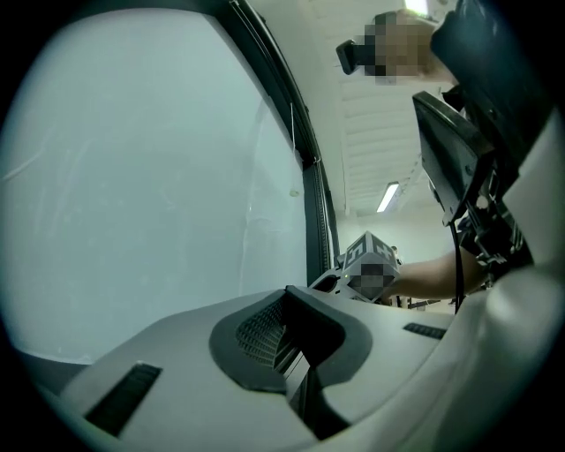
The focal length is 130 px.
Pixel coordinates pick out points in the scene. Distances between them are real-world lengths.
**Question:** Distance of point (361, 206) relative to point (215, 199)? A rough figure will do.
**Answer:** That's roughly 328 cm.

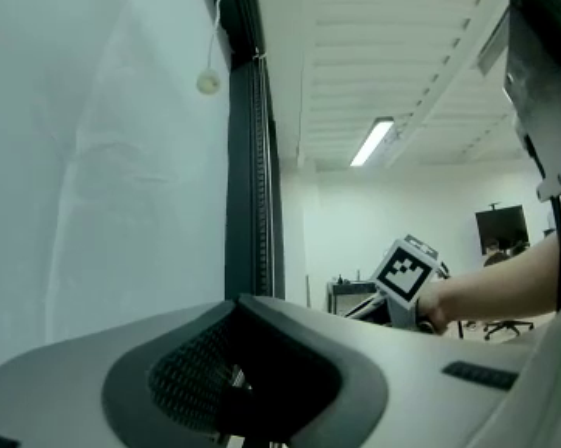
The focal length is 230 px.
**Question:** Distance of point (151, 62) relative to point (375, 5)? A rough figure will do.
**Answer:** That's roughly 193 cm.

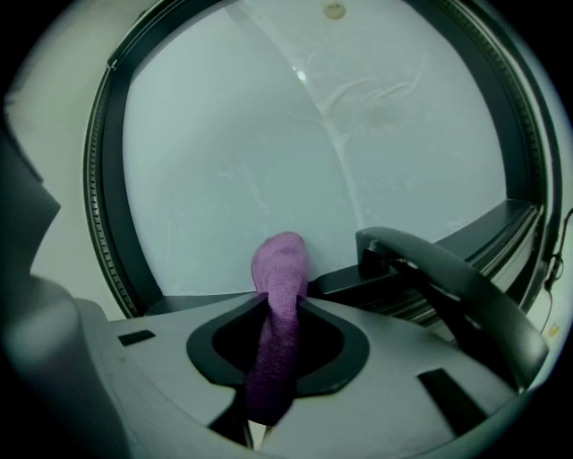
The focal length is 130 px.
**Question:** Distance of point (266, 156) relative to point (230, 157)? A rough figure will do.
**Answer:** That's roughly 4 cm.

